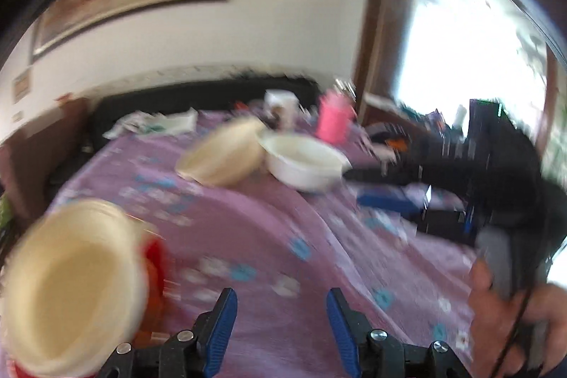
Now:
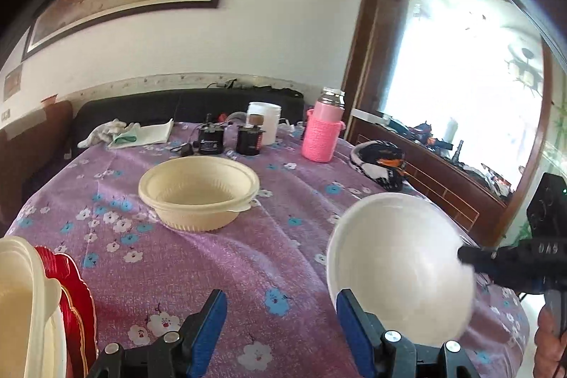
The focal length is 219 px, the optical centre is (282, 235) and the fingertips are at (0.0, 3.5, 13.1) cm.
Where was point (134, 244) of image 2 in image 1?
[183, 212]
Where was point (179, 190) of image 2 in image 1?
[221, 163]
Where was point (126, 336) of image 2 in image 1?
[181, 277]
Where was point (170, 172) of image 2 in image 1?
[207, 154]
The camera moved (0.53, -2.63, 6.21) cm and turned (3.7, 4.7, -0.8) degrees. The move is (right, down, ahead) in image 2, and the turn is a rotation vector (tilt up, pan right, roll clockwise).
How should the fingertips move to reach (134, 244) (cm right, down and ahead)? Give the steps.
In image 1: (183, 212)
Lens distortion: too large to triangulate
Depth by eye: about 19.9 cm
Right of the camera: about -16.0 cm
Down from the camera: about 1.0 cm
From the fingertips = (right, down, depth) - fingertips = (-16.0, 1.0, 19.9) - (0.0, 3.5, 13.1) = (-16.0, -2.5, 6.8) cm
Between the fingers? no
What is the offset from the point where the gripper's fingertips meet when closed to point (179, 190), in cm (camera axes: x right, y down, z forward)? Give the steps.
In image 1: (221, 163)
Lens distortion: too large to triangulate
Depth by eye: about 27.7 cm
Right of the camera: about -14.3 cm
Down from the camera: about -6.2 cm
From the fingertips = (right, down, depth) - fingertips = (-14.3, -6.2, 27.7) - (0.0, 3.5, 13.1) = (-14.3, -9.7, 14.6) cm
Between the fingers? no
